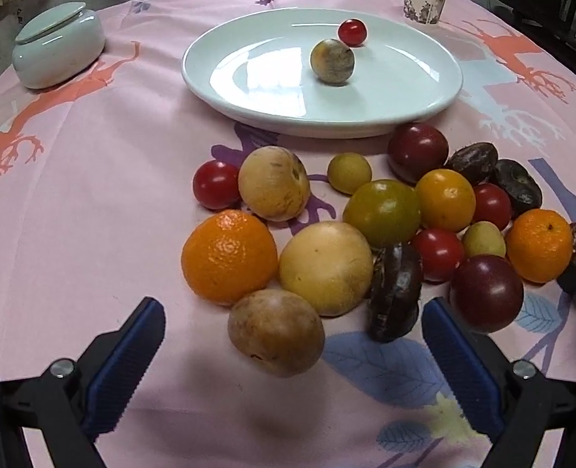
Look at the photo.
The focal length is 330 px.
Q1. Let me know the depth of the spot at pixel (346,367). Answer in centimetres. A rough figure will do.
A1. 15 centimetres

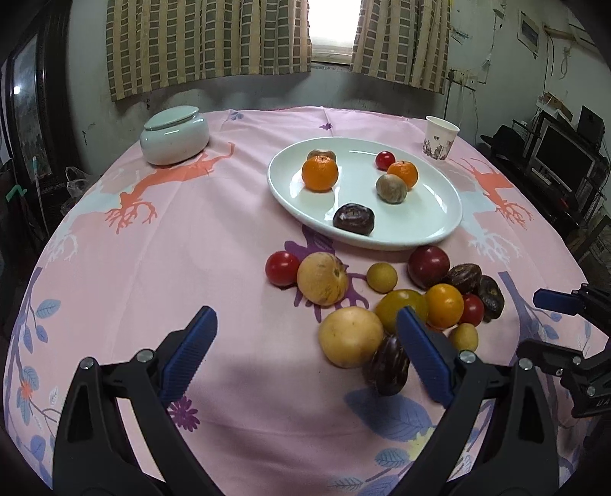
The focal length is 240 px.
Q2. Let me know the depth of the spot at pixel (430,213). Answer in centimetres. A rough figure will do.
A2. 27 centimetres

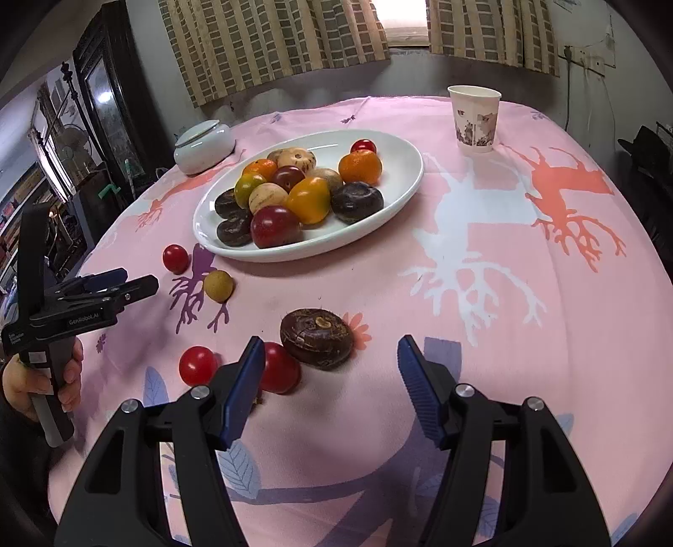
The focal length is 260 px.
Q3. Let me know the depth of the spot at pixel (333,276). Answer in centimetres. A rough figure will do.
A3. 20 centimetres

